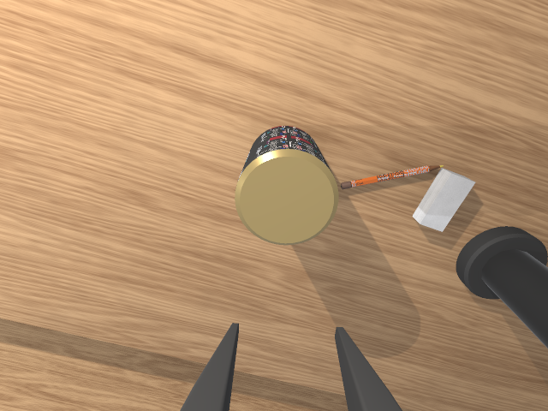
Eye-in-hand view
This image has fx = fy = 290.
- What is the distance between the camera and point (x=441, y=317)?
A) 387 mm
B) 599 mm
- A)
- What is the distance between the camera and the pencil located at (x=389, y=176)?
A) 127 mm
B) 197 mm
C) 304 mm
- C)
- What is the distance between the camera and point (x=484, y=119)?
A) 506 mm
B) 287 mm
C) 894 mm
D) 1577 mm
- B)
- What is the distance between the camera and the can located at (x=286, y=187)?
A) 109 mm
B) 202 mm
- B)
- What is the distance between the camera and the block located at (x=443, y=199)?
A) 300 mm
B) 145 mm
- A)
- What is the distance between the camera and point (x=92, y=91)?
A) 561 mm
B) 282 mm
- B)
